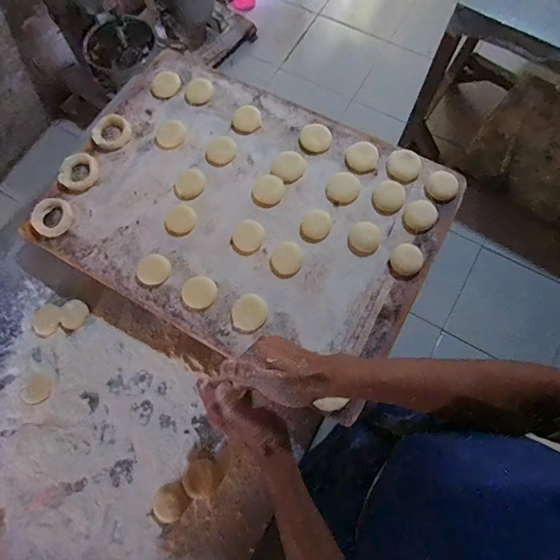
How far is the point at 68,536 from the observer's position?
1.764 ft

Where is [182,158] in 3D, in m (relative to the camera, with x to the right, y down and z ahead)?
(-0.159, -0.198, 0.643)

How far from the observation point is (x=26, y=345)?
61.9 cm

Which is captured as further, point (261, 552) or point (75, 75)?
point (75, 75)

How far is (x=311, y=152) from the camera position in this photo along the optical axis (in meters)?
0.636

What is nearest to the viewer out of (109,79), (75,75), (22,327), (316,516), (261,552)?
(316,516)

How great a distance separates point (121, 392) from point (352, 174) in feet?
1.597

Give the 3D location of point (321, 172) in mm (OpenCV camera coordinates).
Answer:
(65, -170, 623)

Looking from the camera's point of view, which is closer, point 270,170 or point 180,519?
point 180,519

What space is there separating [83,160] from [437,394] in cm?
62.6

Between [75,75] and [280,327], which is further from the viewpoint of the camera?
[75,75]

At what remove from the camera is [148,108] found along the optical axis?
68.2 cm

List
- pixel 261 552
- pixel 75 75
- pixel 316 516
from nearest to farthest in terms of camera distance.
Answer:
pixel 316 516, pixel 261 552, pixel 75 75

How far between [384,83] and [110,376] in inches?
66.70

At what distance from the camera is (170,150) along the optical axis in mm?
650

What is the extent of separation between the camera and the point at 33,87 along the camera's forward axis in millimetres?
1655

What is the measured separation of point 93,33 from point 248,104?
118.4cm

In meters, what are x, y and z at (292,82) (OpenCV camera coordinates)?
(0.062, -0.991, 1.975)

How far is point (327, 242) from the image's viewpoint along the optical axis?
592 mm

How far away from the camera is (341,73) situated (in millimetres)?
1864

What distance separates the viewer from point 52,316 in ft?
2.060

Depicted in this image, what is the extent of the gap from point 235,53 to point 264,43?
15.6 cm

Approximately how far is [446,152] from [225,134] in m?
1.162
